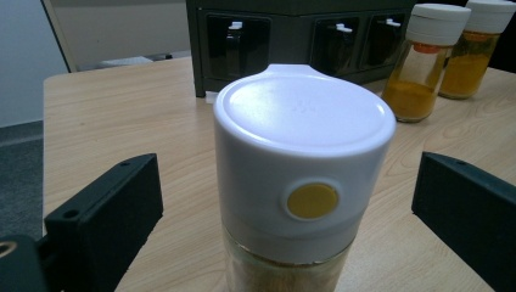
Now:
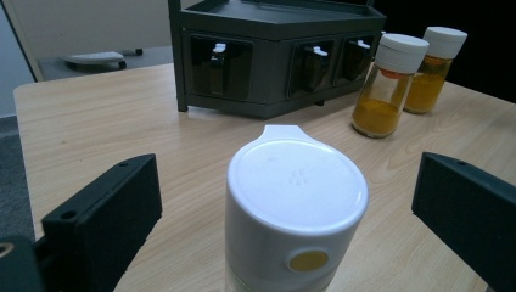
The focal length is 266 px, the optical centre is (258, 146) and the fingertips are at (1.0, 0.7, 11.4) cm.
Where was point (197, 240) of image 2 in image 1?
[203, 218]
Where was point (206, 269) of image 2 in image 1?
[208, 249]
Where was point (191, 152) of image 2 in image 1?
[205, 134]
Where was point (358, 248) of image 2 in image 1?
[387, 234]
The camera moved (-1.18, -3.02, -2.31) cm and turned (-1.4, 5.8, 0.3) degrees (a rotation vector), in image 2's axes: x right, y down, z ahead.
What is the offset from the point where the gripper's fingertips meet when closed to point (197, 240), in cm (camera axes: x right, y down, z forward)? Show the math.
Same point in image 1: (203, 218)
Lens distortion: small
With the camera's turn undone = (203, 218) rotated by (1.4, -5.8, -0.3) degrees = (175, 213)
Disparity in y = 213 − 240 = -27 px
Pixels from centre = 213 − 146 = 67 px
Depth = (focal length × move down − pixels from centre × move ahead) / disparity = (266 × (-3.02) − 67 × (-2.31)) / (-27) = (-803.32 − (-154.77)) / (-27) = -648.55 / (-27) = 24.0 cm
Right of the camera = (x − centre x) × depth / focal length = (197 − 258) × 24.0 / 266 = -5.5 cm
Down from the camera = (y − centre y) × depth / focal length = (240 − 146) × 24.0 / 266 = 8.5 cm
From the fingertips = (right, down, depth) − fingertips = (-5.5, 8.5, 24.0) − (1.0, 0.7, 11.4) = (-6.5, 7.8, 12.6) cm
Between the fingers? no
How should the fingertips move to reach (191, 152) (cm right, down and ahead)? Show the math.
Same point in image 1: (205, 134)
Lens distortion: small
With the camera's turn undone = (205, 134) rotated by (1.4, -5.8, -0.3) degrees = (176, 127)
Disparity in y = 127 − 152 = -25 px
Pixels from centre = 127 − 146 = -19 px
Depth = (focal length × move down − pixels from centre × move ahead) / disparity = (266 × (-3.02) − (-19) × (-2.31)) / (-25) = (-803.32 − 43.89) / (-25) = -847.21 / (-25) = 33.9 cm
Right of the camera = (x − centre x) × depth / focal length = (191 − 258) × 33.9 / 266 = -8.5 cm
Down from the camera = (y − centre y) × depth / focal length = (152 − 146) × 33.9 / 266 = 0.8 cm
From the fingertips = (right, down, depth) − fingertips = (-8.5, 0.8, 33.9) − (1.0, 0.7, 11.4) = (-9.5, 0.1, 22.5) cm
Between the fingers? no
